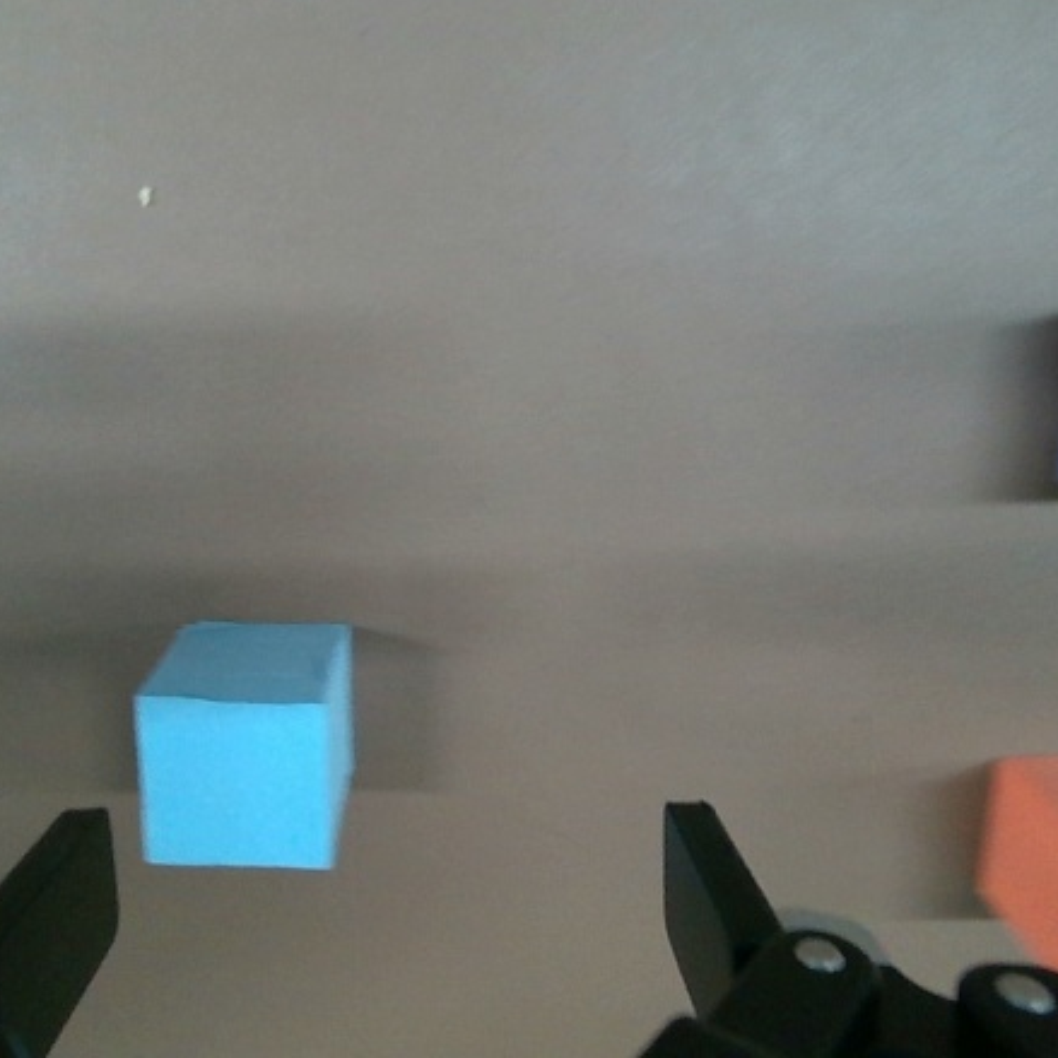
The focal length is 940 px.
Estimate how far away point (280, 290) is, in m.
0.310
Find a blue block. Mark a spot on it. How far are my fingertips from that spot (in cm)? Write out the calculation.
Where the fingertips would meet: pixel (390, 823), depth ≈ 16.4 cm
Blue block: pixel (244, 743), depth ≈ 28.3 cm
Forward = object depth - fingertip depth = 28.3 - 16.4 = 11.9 cm
Right of the fingertips ≈ -5.2 cm
Down from the fingertips ≈ 1.9 cm
Distance = √(forward² + right² + down²) = √(11.9² + (-5.2)² + 1.9²) = 13.1 cm
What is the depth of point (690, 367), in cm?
31.4
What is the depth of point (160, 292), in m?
0.310
